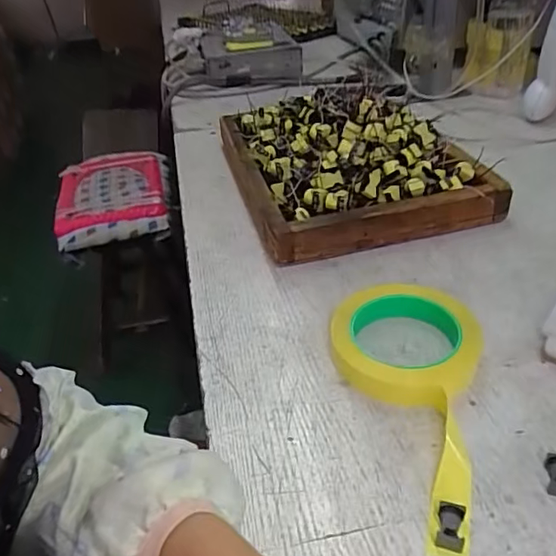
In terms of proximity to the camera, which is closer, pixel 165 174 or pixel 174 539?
pixel 174 539

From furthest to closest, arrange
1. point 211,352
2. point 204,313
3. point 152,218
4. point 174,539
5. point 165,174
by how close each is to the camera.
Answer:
1. point 165,174
2. point 152,218
3. point 204,313
4. point 211,352
5. point 174,539

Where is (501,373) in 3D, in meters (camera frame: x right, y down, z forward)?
(0.161, 0.069, 0.369)

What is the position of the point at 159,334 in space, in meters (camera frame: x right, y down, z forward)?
(-0.333, 0.158, 1.434)

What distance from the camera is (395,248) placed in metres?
0.51

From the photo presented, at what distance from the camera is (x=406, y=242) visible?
514 mm

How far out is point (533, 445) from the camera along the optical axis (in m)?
0.32

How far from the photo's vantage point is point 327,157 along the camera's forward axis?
0.53m

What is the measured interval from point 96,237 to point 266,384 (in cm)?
79.5

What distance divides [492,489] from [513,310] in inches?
6.37

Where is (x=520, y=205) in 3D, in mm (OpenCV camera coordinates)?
(258, -77, 545)

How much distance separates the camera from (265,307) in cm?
44.9

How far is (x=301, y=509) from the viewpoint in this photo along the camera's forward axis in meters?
0.30

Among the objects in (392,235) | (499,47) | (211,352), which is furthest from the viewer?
(499,47)

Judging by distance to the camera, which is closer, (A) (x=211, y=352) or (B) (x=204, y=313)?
(A) (x=211, y=352)

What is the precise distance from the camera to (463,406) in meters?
0.35

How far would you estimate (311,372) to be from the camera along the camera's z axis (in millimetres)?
383

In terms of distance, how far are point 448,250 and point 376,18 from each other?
735 millimetres

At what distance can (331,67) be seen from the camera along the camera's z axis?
100.2 centimetres

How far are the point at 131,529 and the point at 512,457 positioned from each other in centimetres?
23.0

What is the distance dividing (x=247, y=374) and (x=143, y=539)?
176 millimetres

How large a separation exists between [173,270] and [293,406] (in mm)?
999

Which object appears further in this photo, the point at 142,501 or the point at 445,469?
the point at 445,469
